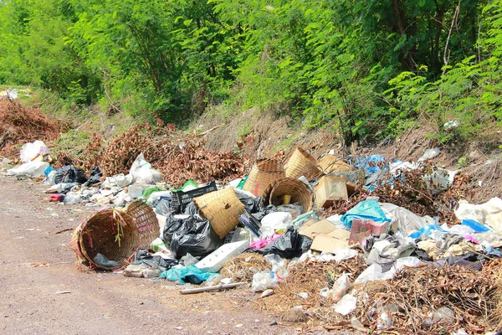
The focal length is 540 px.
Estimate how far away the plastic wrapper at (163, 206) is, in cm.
747.7
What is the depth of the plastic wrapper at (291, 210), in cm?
688.3
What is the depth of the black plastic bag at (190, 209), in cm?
670.7
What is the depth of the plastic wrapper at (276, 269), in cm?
550.8
